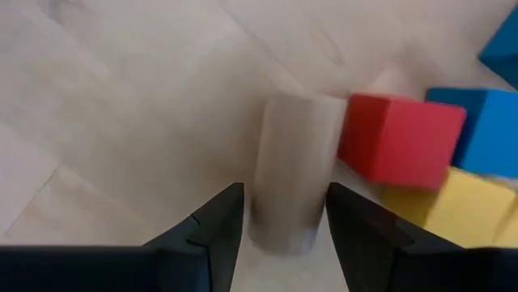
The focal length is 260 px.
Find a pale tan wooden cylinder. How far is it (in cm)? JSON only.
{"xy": [293, 165], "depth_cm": 9.1}
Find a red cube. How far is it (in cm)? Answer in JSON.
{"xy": [401, 139], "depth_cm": 8.9}
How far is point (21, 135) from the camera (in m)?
0.109
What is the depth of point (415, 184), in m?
0.092
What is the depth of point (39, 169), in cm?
11.3
